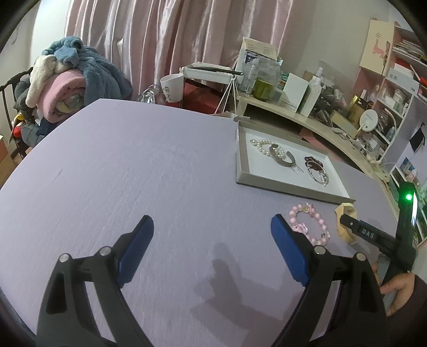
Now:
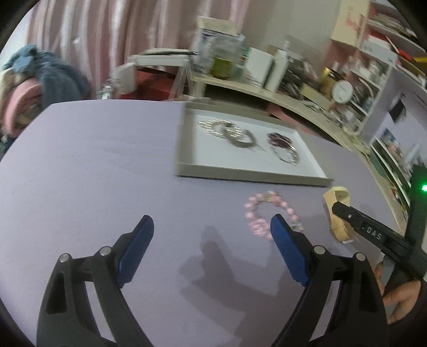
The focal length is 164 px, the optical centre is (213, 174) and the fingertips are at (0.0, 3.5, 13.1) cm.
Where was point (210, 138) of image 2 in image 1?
[259, 155]
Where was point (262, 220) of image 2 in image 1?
[300, 225]
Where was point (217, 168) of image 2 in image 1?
[270, 180]
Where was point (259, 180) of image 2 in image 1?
[299, 194]
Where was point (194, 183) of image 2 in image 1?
[250, 191]
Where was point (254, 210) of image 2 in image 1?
[295, 217]
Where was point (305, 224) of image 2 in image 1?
[331, 233]
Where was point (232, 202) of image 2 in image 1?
[279, 209]
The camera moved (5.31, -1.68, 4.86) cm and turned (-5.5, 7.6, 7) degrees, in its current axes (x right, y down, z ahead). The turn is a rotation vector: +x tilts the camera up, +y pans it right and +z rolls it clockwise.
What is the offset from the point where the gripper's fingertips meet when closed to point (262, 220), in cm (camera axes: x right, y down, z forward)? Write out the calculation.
Same point in image 1: (300, 225)
Lens distortion: too large to triangulate
Estimated depth ≈ 19.9 cm
Right of the camera ≈ 6.4 cm
Down from the camera ≈ 6.0 cm
From the fingertips = (right, down, depth) - fingertips = (6.4, 6.0, 19.9) - (0.0, 3.5, 13.1) = (6.4, 2.5, 6.8) cm
Between the fingers? no
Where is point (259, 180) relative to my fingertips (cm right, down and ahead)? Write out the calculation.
Same point in image 1: (299, 194)
Lens distortion: too large to triangulate
Estimated depth ≈ 24.3 cm
Right of the camera ≈ 7.0 cm
Down from the camera ≈ 0.9 cm
From the fingertips = (right, down, depth) - fingertips = (7.0, 0.9, 24.3) - (0.0, 3.5, 13.1) = (7.0, -2.6, 11.2) cm
Between the fingers? no
